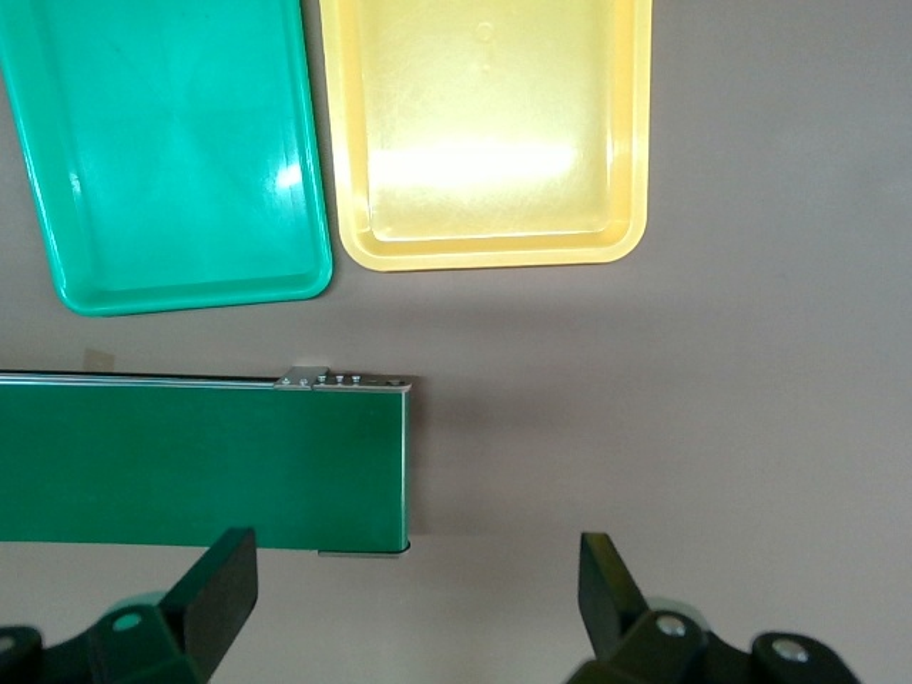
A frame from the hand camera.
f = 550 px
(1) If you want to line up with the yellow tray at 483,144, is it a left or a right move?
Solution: Easy: right.
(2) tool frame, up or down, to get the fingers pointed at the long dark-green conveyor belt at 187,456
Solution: The gripper should go down.
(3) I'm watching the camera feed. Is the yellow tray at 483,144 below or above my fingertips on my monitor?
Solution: The yellow tray at 483,144 appears above the fingertips in the camera image.
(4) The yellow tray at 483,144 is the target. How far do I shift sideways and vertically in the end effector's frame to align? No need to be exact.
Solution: It's 4 centimetres right and 20 centimetres up in the gripper's frame.
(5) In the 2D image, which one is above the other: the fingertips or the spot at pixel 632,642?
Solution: The fingertips appear above the spot at pixel 632,642 in the 2D image.
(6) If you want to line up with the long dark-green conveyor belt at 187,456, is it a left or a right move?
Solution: Easy: left.
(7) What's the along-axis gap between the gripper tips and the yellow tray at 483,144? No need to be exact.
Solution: Roughly 35 centimetres ahead of the tips.
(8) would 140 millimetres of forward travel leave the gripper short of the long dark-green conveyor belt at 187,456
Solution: yep
